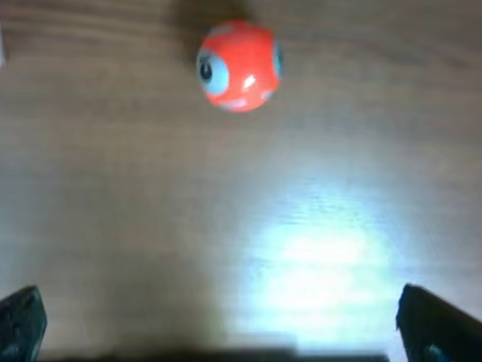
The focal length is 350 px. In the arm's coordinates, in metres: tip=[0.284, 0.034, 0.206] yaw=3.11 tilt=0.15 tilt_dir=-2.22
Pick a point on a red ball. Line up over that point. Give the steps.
Red ball: pixel (241, 56)
Where the gripper would land: (192, 143)
Offset right in the image ≈ 0.031 m
Offset up in the image ≈ 0.069 m
Image right, in the arm's axes = (cos(yaw), sin(yaw)) = (cos(3.11), sin(3.11)) = (-1.000, 0.032)
Image up, in the arm's axes = (-sin(yaw), cos(yaw)) = (-0.032, -1.000)
Move = offset right × image right + offset up × image up = 0.031 × (-1.000, 0.032) + 0.069 × (-0.032, -1.000) = (-0.033, -0.068) m
Target = tip + move = (0.284, 0.034) + (-0.033, -0.068) = (0.251, -0.034) m
Distance to move = √((-0.033)² + (-0.068)²) = 0.076 m
Lined up before moving (within 0.02 m)? 0.076 ≥ 0.02, so no
